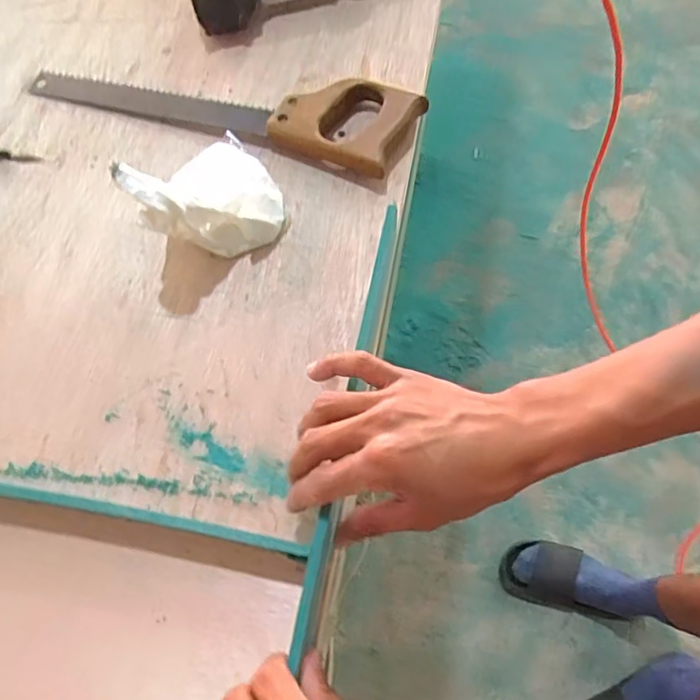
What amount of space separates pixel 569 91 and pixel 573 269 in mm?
537

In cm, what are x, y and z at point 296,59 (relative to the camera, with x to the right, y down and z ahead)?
(-5.2, -28.5, 56.3)

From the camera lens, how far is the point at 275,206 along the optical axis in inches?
18.73

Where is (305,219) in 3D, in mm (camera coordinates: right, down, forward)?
(-38, -112, 493)

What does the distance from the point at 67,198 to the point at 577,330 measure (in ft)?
3.54

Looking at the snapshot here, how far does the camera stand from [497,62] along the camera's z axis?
1.64m

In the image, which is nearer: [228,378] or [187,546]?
[187,546]

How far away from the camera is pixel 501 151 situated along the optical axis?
1.49 m

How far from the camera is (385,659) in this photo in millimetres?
1043

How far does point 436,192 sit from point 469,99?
393 mm

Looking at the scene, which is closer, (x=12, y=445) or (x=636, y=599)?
(x=12, y=445)

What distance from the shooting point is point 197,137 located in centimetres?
53.1

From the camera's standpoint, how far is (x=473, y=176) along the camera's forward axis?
4.744ft

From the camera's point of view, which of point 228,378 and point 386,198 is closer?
point 228,378

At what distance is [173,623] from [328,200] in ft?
1.13

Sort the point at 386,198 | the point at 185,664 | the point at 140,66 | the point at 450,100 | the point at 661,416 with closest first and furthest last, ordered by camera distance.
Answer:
the point at 661,416 < the point at 185,664 < the point at 386,198 < the point at 140,66 < the point at 450,100

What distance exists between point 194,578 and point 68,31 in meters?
0.56

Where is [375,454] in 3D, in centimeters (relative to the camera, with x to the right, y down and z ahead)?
(1.4, 5.7, 31.0)

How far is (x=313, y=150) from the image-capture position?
0.50m

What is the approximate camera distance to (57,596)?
37.3cm

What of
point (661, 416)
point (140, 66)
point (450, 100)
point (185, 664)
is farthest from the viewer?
point (450, 100)

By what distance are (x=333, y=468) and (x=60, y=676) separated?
216 millimetres

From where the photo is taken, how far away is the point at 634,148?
1.46 m
